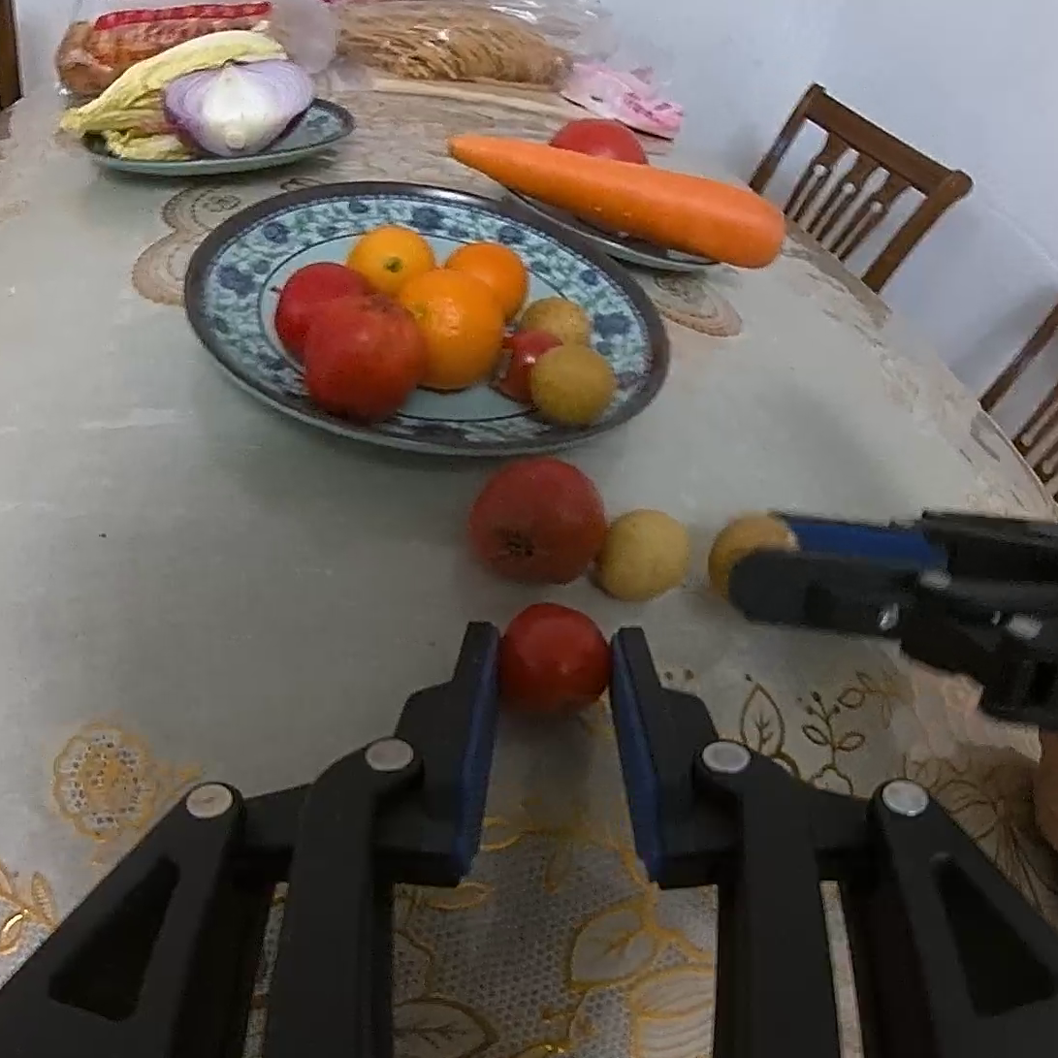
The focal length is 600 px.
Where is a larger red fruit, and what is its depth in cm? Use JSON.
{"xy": [539, 518], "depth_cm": 13.2}
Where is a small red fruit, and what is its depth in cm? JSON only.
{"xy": [556, 657], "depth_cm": 11.2}
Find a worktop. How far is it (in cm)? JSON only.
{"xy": [39, 506], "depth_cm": 11.3}
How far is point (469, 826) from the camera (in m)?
0.074
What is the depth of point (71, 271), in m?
0.173
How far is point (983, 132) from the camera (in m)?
0.811
